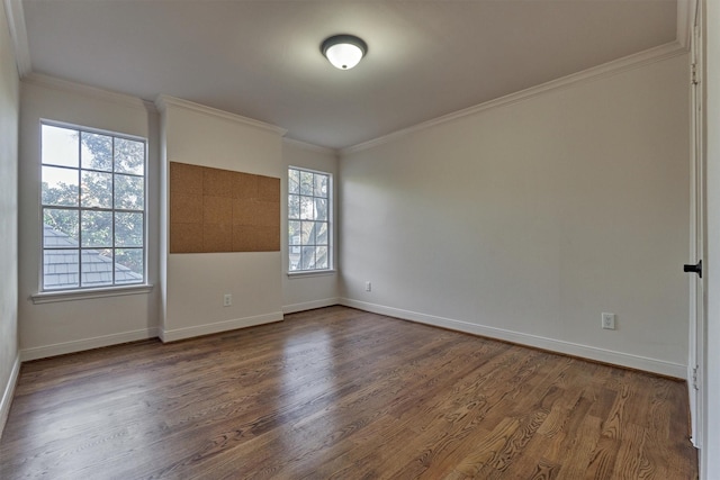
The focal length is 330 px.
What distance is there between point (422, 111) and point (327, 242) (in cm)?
249

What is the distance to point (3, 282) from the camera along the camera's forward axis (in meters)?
2.03

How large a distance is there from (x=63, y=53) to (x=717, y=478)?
4.23 m

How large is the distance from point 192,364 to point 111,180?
2076mm

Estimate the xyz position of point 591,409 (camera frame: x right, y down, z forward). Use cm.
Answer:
(143, 105, 204)

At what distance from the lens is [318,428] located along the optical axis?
1.84 metres

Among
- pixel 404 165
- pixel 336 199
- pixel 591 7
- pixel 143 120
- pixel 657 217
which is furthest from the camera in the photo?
pixel 336 199

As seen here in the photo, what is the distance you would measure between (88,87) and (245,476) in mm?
3621

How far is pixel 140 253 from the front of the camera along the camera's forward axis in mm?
3527

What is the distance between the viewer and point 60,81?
2967 mm

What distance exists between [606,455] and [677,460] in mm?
311

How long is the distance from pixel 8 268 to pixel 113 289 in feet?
3.78

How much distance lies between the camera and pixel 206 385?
2396mm

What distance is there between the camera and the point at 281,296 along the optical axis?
4395 millimetres

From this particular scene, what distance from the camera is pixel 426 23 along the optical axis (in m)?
2.22

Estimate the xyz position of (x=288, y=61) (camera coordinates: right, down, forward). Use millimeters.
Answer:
(-583, -1460, 2686)

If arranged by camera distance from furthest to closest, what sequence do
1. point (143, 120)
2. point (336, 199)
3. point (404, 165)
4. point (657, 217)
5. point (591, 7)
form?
point (336, 199) → point (404, 165) → point (143, 120) → point (657, 217) → point (591, 7)

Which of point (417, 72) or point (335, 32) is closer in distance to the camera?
point (335, 32)

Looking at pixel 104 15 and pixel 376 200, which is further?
pixel 376 200

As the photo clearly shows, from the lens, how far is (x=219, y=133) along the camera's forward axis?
12.4 ft

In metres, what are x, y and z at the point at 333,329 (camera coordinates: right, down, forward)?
(-0.31, 1.06, 3.88)

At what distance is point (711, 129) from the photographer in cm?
108

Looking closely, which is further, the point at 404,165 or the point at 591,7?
the point at 404,165
